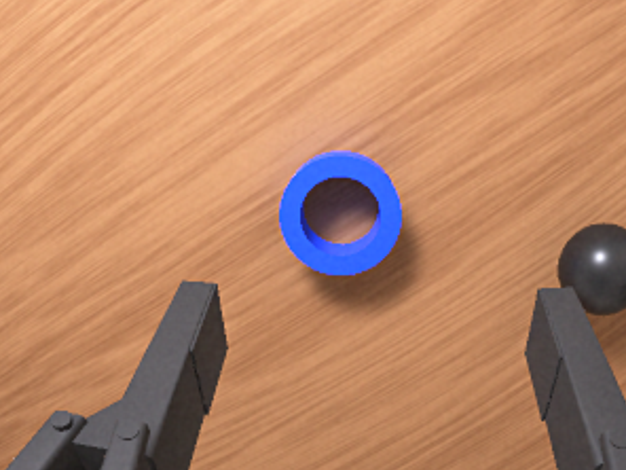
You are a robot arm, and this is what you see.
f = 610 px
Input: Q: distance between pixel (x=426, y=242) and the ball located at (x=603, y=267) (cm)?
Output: 7.7 centimetres.
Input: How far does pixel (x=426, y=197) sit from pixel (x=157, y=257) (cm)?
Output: 12.1 centimetres.
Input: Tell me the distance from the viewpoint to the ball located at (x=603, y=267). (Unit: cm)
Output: 22.2 centimetres.
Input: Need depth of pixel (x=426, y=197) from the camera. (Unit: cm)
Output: 25.7 centimetres.
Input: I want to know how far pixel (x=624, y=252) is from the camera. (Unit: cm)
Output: 22.1 centimetres.
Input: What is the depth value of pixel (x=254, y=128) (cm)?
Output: 25.4 centimetres.
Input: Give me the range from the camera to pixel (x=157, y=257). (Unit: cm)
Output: 27.0 centimetres.
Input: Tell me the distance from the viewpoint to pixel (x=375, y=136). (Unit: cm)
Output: 25.2 centimetres.
